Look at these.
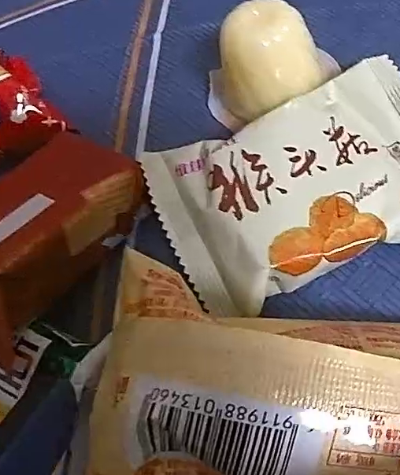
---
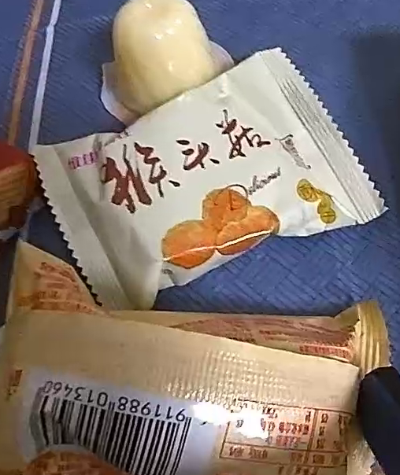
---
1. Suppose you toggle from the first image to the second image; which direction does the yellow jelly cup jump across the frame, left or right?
left
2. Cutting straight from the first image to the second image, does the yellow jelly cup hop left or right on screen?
left
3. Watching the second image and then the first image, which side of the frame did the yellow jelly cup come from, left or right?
left
